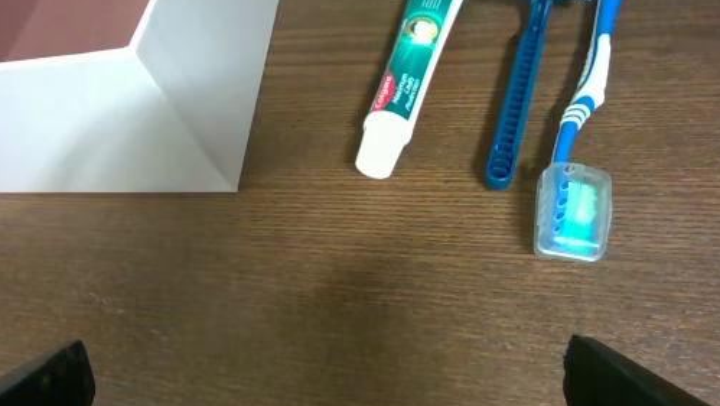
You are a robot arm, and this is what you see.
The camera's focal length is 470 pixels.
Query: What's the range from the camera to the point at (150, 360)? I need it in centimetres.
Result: Somewhere near 18.8 centimetres.
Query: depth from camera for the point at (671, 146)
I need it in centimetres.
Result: 20.1 centimetres, roughly.
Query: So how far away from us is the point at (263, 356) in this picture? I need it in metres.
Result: It's about 0.183 metres away.
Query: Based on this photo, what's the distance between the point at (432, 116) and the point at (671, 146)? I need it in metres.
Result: Roughly 0.097 metres.
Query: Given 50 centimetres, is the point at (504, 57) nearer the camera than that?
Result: yes
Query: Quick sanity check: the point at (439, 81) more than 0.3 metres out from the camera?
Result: no
